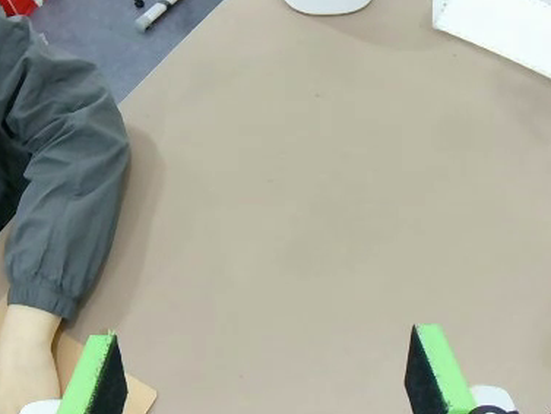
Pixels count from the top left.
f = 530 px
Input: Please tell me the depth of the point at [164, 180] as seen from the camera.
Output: 57.4 cm or so.
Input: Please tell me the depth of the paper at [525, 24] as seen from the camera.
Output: 55.0 cm or so.
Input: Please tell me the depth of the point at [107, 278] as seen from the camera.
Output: 52.4 cm or so.
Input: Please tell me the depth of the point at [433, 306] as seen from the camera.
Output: 48.5 cm or so.
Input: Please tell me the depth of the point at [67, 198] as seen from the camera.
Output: 48.6 cm or so.
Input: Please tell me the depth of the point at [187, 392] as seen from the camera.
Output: 46.5 cm or so.
